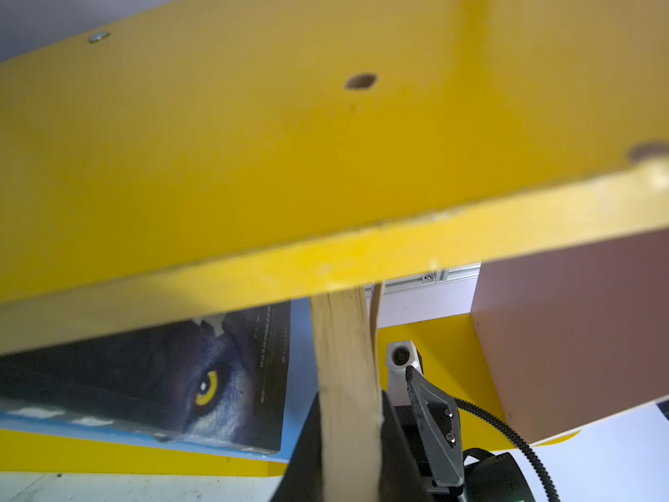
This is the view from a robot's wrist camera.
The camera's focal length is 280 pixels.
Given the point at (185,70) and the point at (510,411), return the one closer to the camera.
point at (185,70)
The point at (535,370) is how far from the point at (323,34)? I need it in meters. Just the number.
0.349
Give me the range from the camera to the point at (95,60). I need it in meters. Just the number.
0.124
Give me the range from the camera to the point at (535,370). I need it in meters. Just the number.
0.286
